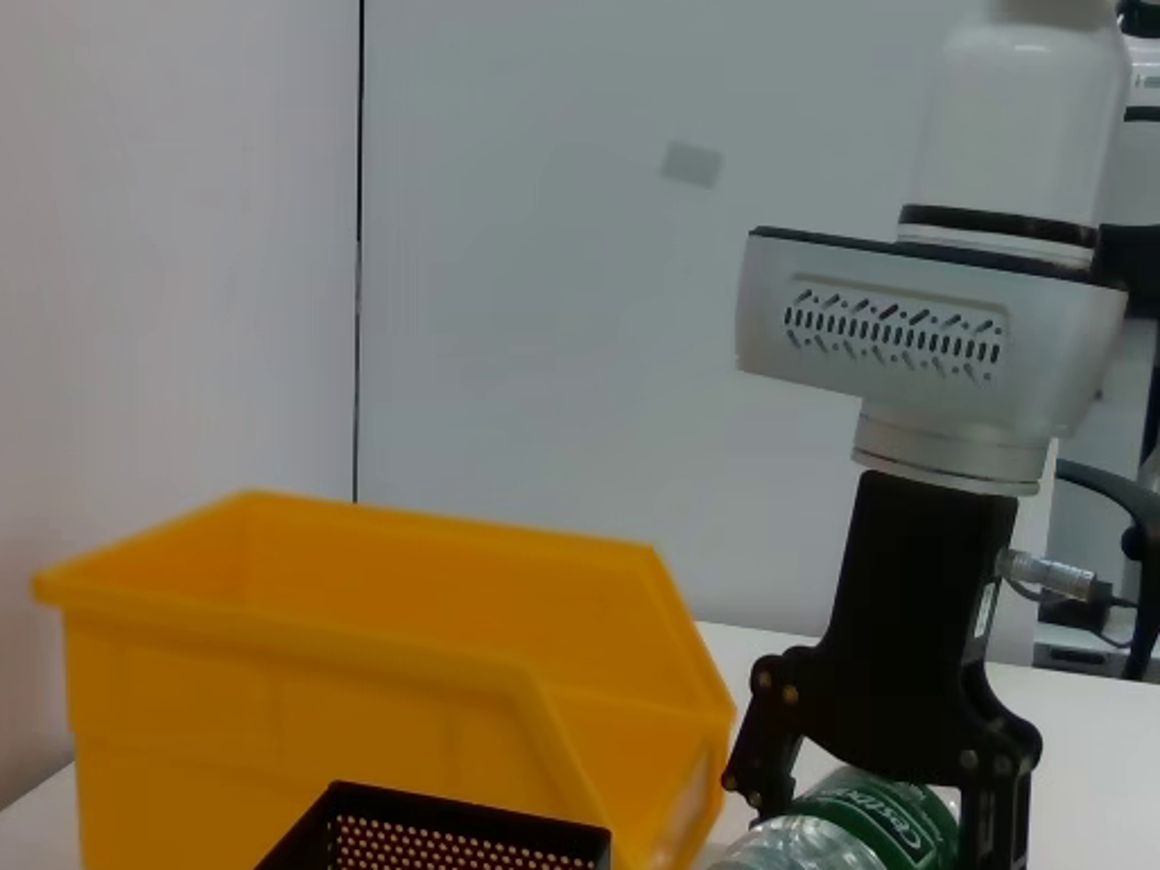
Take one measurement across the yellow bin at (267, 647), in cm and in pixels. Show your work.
Physical size ≈ 23.5 cm
Edges: (68, 681), (723, 762)
Size in the image = √((723 − 68)² + (762 − 681)²) = 660 px
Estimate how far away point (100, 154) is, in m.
0.599
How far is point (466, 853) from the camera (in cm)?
33.5
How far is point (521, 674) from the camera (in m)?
0.399
